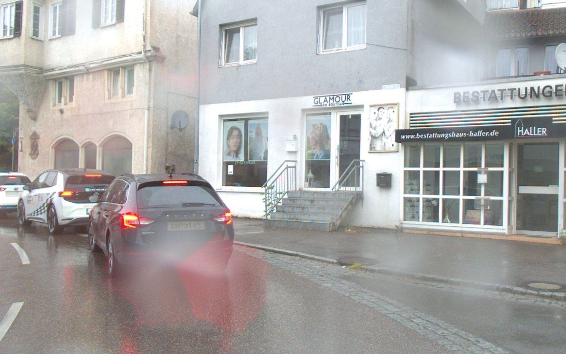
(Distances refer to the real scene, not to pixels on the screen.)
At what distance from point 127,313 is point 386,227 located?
960cm

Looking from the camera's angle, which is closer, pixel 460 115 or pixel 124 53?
pixel 460 115

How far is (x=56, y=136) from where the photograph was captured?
25886 mm

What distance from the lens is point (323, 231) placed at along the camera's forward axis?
15.0m

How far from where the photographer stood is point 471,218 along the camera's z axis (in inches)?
582

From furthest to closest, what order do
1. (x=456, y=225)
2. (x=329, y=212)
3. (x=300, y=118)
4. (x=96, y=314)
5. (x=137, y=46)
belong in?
(x=137, y=46) → (x=300, y=118) → (x=329, y=212) → (x=456, y=225) → (x=96, y=314)

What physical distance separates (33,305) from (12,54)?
2164cm

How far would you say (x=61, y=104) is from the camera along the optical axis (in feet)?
85.7

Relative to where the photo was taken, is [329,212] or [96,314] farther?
[329,212]

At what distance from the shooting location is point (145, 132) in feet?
72.2

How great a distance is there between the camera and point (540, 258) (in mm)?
10790

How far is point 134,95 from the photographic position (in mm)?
22483

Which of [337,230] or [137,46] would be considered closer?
[337,230]

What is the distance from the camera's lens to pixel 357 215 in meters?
16.5

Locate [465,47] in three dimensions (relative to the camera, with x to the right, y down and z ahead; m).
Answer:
(6.61, -4.44, 21.06)

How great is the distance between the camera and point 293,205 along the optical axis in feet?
54.3

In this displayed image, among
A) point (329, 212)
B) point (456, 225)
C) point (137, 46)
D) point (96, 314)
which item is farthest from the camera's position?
point (137, 46)

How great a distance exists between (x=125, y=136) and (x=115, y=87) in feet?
7.33

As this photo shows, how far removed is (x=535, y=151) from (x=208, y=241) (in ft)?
44.9

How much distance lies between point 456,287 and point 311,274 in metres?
2.17

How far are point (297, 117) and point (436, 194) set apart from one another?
5.05 metres

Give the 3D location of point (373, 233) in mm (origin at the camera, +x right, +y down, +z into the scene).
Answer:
(2516, 1494, 16215)

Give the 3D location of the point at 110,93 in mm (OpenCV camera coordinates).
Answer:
(-6923, -3211, 23633)
